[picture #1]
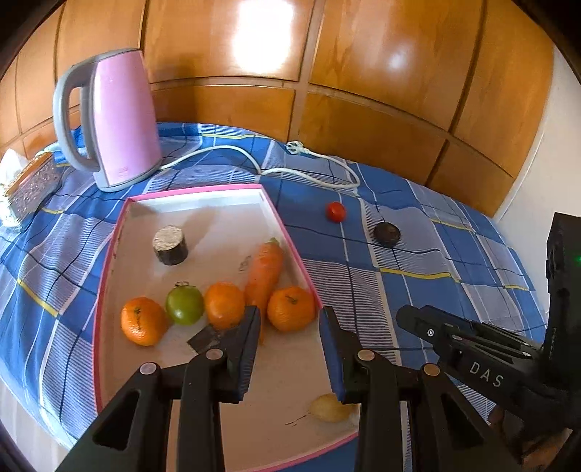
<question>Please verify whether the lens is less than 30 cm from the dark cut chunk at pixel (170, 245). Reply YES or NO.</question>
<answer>YES</answer>
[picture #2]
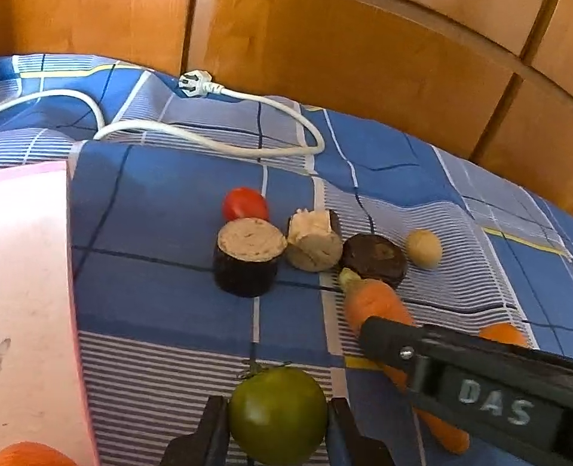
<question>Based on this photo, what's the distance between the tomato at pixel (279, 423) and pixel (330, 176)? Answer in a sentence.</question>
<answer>A straight line from the tomato at pixel (279, 423) to pixel (330, 176) would be 22.1 cm long.</answer>
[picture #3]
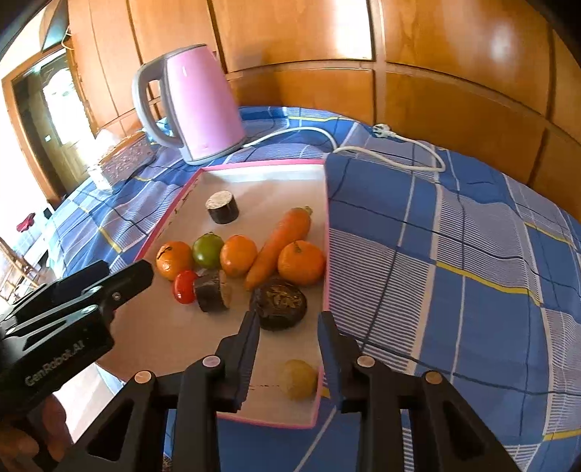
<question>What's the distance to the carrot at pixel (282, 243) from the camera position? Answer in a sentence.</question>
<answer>The carrot at pixel (282, 243) lies at roughly 20.2 cm from the camera.</answer>
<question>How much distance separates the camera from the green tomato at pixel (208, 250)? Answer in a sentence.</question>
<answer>The range from the camera to the green tomato at pixel (208, 250) is 20.1 cm.</answer>
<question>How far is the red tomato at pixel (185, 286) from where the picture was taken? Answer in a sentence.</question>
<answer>The distance from the camera to the red tomato at pixel (185, 286) is 18.0 cm.</answer>
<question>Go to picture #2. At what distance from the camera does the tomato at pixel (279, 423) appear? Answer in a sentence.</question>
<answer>The tomato at pixel (279, 423) lies at roughly 9.6 cm from the camera.</answer>
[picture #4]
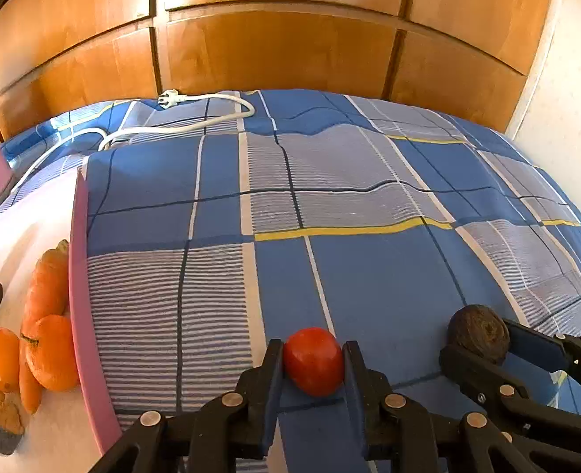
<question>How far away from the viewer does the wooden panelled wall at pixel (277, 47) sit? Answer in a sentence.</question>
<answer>The wooden panelled wall at pixel (277, 47) is at a depth of 34.9 cm.</answer>
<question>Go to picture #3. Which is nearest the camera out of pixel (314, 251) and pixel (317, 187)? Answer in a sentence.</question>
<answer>Looking at pixel (314, 251) and pixel (317, 187), what sits nearer the lens is pixel (314, 251).</answer>
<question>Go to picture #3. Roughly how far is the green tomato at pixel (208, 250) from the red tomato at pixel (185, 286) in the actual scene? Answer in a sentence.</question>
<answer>The red tomato at pixel (185, 286) lies at a distance from the green tomato at pixel (208, 250) of about 4.0 cm.</answer>
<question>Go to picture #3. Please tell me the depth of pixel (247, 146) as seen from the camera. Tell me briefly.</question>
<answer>The distance between the lens and pixel (247, 146) is 43.2 cm.</answer>
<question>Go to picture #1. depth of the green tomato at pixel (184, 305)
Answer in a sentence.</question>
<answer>Seen from the camera, the green tomato at pixel (184, 305) lies at a depth of 15.7 cm.</answer>
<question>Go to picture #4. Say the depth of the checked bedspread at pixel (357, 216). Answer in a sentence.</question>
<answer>The depth of the checked bedspread at pixel (357, 216) is 19.6 cm.</answer>
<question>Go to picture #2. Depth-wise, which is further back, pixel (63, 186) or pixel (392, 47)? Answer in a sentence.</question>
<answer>Of pixel (63, 186) and pixel (392, 47), the more distant from the viewpoint is pixel (392, 47).</answer>
